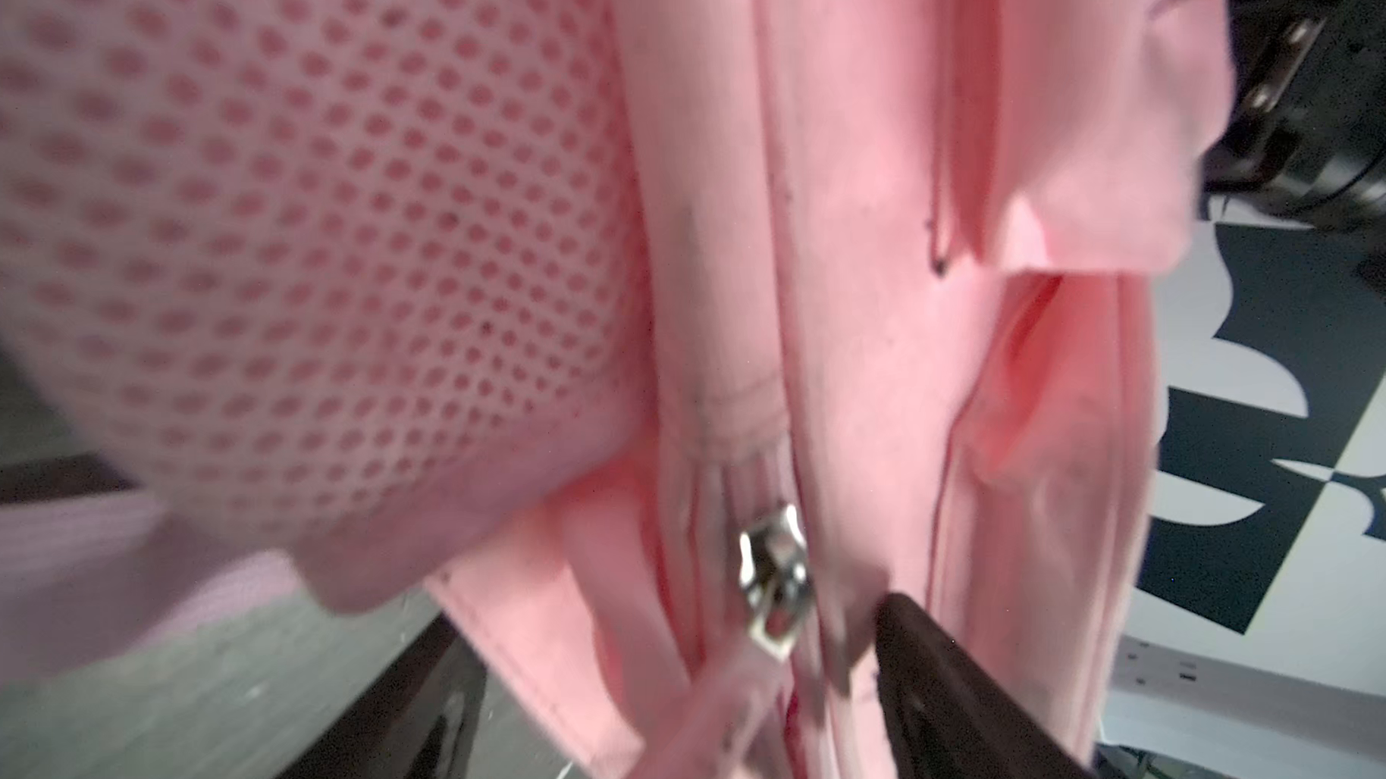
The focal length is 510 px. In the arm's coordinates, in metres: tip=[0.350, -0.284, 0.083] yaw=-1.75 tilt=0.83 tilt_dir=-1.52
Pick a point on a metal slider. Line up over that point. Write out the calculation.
Metal slider: pixel (761, 564)
Going straight down, the gripper lands at: (668, 634)
Offset right in the image ≈ 0.004 m
Offset up in the image ≈ 0.020 m
Image right, in the arm's axes = (cos(yaw), sin(yaw)) = (cos(-1.75), sin(-1.75)) = (-0.178, -0.984)
Image up, in the arm's axes = (-sin(yaw), cos(yaw)) = (0.984, -0.178)
Move = offset right * image right + offset up * image up = 0.004 * (-0.178, -0.984) + 0.020 * (0.984, -0.178) = (0.019, -0.007) m
Target = tip + move = (0.350, -0.284) + (0.019, -0.007) = (0.369, -0.291) m
Distance to move = sqrt(0.019^2 + (-0.007)^2) = 0.02025 m
Lined up to begin with (within 0.02 m)? 0.02025 >= 0.02, so no
